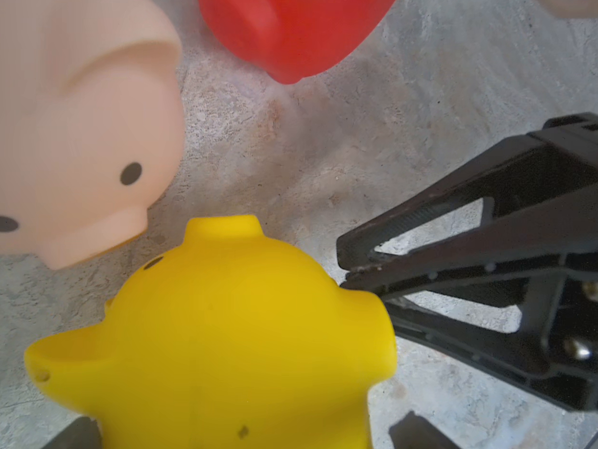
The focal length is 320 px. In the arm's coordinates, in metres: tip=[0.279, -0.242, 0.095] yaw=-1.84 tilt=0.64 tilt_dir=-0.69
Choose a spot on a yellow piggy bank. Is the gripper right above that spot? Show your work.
Yellow piggy bank: pixel (226, 368)
Spot straight below the gripper: (252, 426)
Offset right in the picture: about -0.012 m
Offset up in the picture: about 0.021 m
Picture right, in the arm's axes = (cos(yaw), sin(yaw)) = (cos(-1.84), sin(-1.84)) = (-0.266, -0.964)
Picture up, in the arm's axes = (-sin(yaw), cos(yaw)) = (0.964, -0.266)
Move = offset right * picture right + offset up * picture up = -0.012 * (-0.266, -0.964) + 0.021 * (0.964, -0.266) = (0.023, 0.006) m
Target = tip + move = (0.279, -0.242) + (0.023, 0.006) = (0.302, -0.236) m
Distance to move = sqrt(0.023^2 + 0.006^2) = 0.024 m
Lined up (within 0.02 m)? 0.024 >= 0.02, so no
